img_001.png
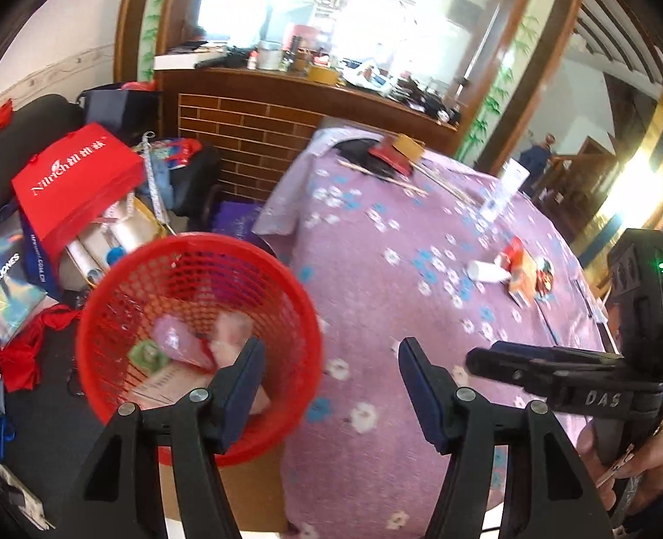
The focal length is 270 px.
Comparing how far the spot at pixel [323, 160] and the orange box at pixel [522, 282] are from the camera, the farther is the spot at pixel [323, 160].
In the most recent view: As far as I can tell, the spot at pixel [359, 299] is 11.2 inches from the camera.
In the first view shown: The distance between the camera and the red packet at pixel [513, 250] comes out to 15.1 inches.
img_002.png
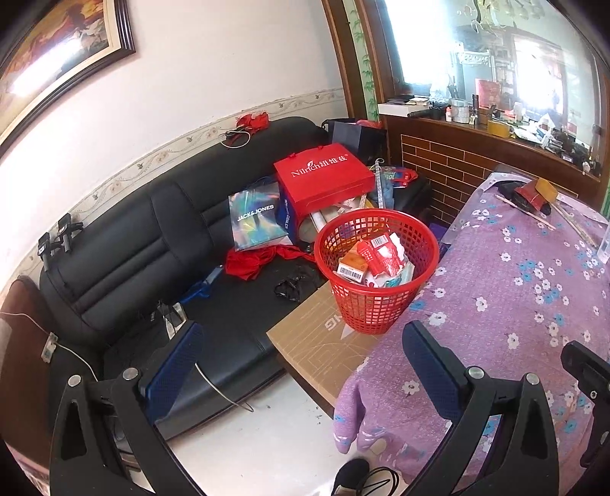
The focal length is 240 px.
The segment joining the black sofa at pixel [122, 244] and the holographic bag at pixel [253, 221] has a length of 24.1 inches.
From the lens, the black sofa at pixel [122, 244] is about 31.6 inches away.
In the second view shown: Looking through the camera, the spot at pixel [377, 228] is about 18.0 inches away.
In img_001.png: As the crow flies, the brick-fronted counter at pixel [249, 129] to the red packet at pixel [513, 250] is 36.0 inches.
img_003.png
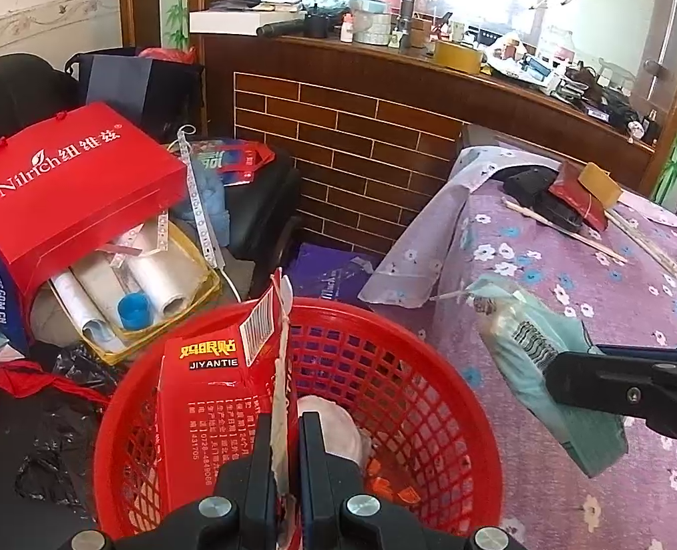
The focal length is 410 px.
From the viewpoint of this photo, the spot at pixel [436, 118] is 34.2 inches away.
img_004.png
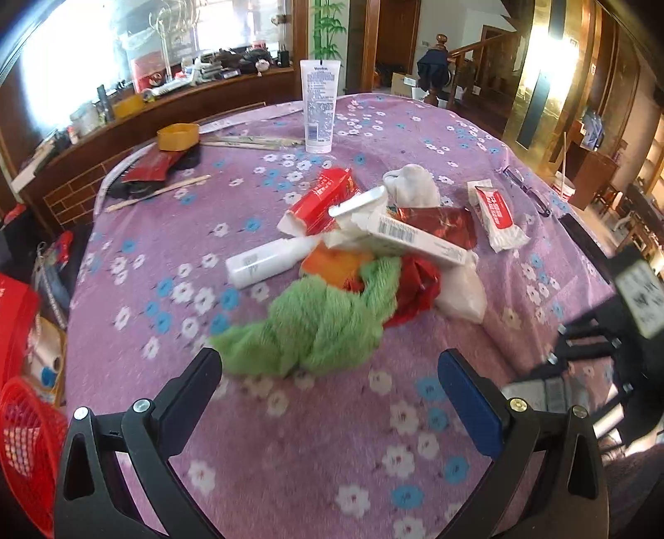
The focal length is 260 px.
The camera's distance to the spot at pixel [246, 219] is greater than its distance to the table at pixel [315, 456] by 5.5 inches.
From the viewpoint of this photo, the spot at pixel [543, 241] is 11.0 inches away.
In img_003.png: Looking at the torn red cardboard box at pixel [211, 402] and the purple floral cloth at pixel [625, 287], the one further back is the purple floral cloth.
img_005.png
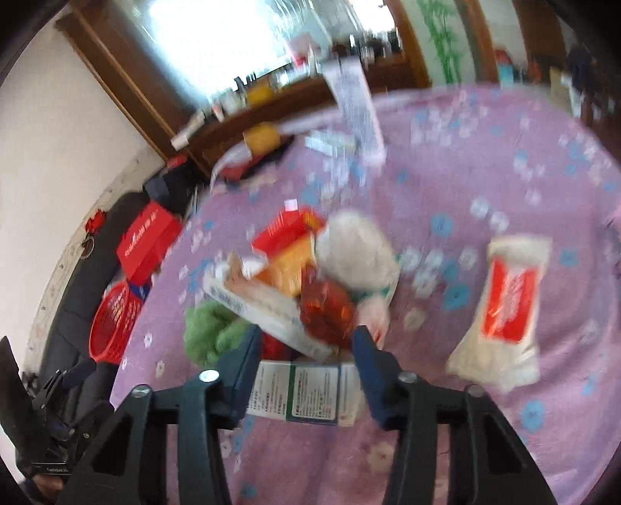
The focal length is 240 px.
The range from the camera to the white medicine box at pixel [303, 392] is 4.6 inches.
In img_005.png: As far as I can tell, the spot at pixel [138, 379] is 11.3 inches from the camera.
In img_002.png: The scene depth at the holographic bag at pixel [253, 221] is 37.1 inches.
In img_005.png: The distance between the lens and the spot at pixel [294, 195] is 14.2 inches.
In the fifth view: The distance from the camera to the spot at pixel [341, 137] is 16.1 inches.
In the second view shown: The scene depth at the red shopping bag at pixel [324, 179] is 35.9 inches.
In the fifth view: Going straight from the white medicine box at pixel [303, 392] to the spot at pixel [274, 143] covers 18.4 inches.
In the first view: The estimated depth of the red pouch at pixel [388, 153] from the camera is 19.0 inches.
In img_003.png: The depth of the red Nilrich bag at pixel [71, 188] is 22.3 inches.
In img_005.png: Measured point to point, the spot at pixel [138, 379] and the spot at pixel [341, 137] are 22.4 inches apart.
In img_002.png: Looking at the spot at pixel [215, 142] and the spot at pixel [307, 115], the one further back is the spot at pixel [307, 115].
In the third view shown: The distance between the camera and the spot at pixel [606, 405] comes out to 4.4 inches.
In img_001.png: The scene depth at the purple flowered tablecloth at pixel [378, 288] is 12.0 inches.
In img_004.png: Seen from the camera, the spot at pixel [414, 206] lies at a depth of 8.8 inches.
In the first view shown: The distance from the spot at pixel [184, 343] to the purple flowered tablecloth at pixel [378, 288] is 8.8 inches.
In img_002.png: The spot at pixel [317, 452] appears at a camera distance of 27.1 inches.
